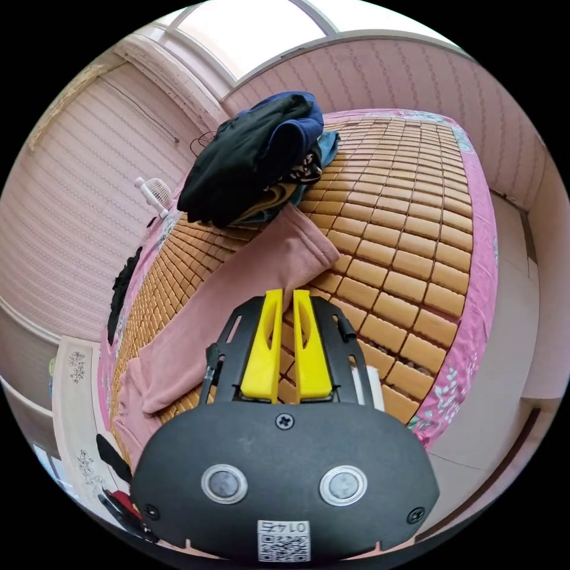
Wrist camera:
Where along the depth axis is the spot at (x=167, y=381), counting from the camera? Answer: ~261 millimetres
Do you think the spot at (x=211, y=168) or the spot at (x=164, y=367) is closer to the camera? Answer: the spot at (x=211, y=168)
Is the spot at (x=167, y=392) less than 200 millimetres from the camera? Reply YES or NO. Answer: NO
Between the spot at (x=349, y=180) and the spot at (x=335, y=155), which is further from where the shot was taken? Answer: the spot at (x=335, y=155)
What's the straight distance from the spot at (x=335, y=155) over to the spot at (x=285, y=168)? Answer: ~208 millimetres
